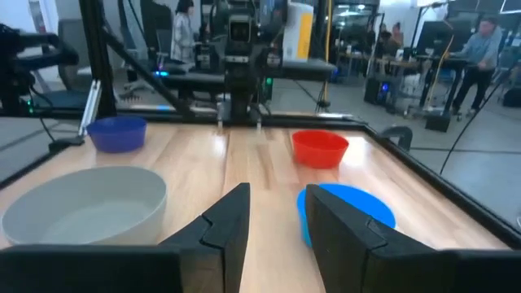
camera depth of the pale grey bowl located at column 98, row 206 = 35.7 centimeters
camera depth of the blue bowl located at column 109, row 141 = 52.2 centimeters
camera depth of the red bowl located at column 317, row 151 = 51.6 centimeters
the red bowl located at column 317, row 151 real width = 10.2 centimeters
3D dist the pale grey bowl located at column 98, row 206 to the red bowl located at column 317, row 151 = 37.6 centimeters
